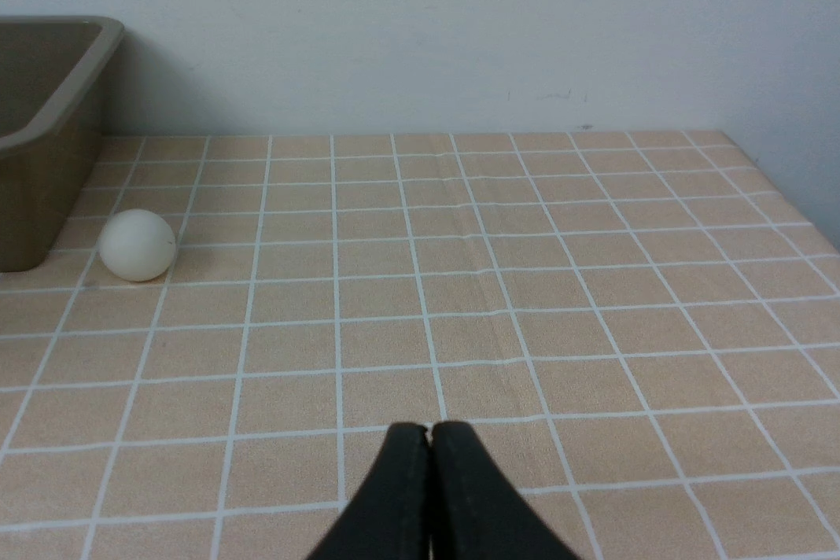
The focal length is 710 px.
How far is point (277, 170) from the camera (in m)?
0.522
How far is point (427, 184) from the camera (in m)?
0.506
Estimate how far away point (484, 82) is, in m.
0.549
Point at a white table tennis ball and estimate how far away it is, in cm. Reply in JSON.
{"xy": [137, 246], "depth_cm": 39.2}
